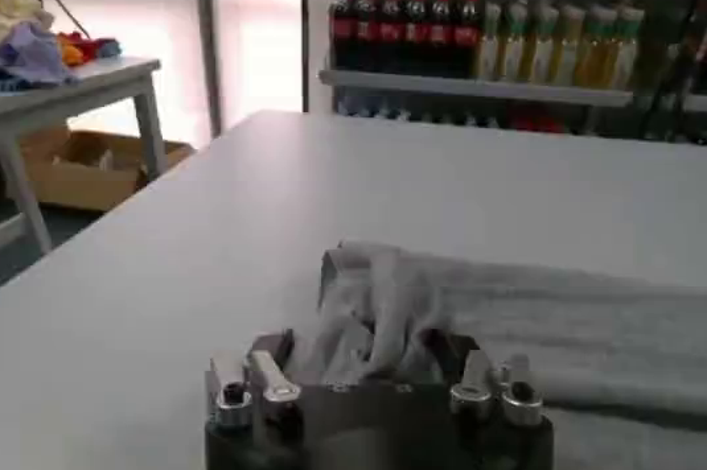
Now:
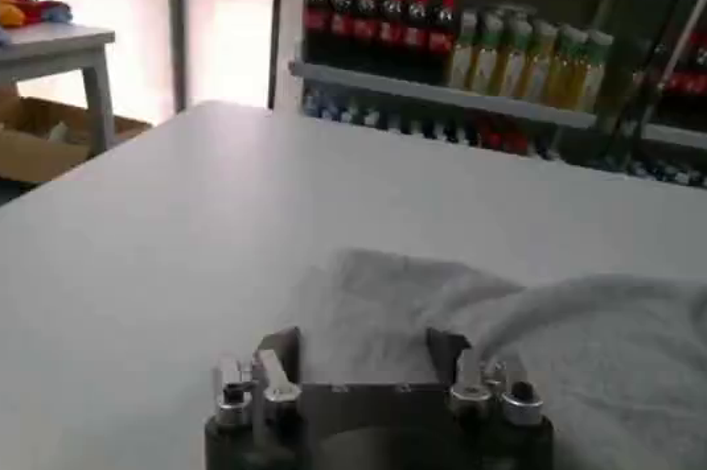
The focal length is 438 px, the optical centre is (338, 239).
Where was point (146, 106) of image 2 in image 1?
[185, 127]
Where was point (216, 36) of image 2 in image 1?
[246, 55]
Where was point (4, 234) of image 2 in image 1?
[109, 230]
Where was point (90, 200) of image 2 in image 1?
[171, 199]
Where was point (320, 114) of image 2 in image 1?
[352, 116]
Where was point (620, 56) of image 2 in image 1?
[652, 30]
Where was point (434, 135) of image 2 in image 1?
[465, 123]
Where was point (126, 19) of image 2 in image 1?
[166, 48]
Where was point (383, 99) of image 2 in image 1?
[413, 98]
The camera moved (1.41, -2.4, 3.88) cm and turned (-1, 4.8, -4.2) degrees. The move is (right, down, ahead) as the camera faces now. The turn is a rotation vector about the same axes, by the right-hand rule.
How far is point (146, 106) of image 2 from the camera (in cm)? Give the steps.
Match in image 1: (185, 127)
Lens distortion: small
Corrected for the turn = (185, 127) rotated by (1, -4.8, 4.2) degrees = (151, 102)
Shift in x = 151 - 146 = 5 px, too small to triangulate
Depth by eye ≈ 213.4 cm
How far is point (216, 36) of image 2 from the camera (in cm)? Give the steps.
Match in image 1: (246, 55)
Lens distortion: small
Corrected for the turn = (246, 55) rotated by (1, -4.8, 4.2) degrees = (221, 34)
Shift in x = 221 - 216 = 5 px, too small to triangulate
Depth by eye ≈ 191.7 cm
